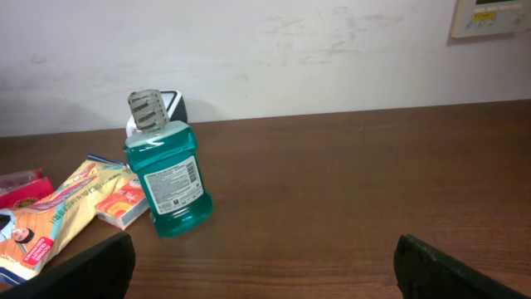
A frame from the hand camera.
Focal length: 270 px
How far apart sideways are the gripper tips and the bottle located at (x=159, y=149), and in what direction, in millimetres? I'd say 109 mm left.
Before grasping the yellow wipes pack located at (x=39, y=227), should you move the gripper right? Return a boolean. false
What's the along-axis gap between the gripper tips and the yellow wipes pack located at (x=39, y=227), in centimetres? Close to 16.8 cm.
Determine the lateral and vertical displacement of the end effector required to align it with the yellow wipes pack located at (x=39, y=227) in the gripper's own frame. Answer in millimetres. Shift 259 mm left and 138 mm down.
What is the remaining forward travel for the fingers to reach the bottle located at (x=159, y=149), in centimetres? Around 18.1 cm forward.
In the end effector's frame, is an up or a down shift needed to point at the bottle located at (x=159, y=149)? It's down in the gripper's frame.
